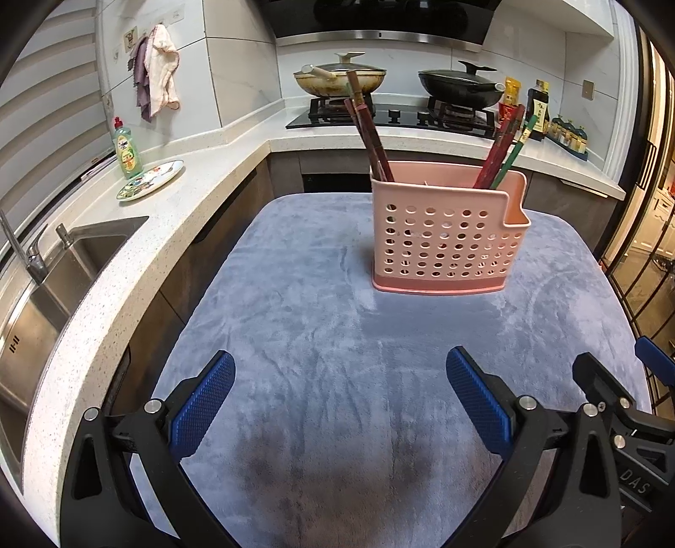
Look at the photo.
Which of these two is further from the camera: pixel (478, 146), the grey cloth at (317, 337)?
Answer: Pixel (478, 146) is farther.
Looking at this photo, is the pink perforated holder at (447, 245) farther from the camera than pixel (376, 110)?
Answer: no
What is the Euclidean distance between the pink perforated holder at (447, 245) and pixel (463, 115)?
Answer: roughly 797 mm
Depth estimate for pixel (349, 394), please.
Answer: Depth: 231 mm.
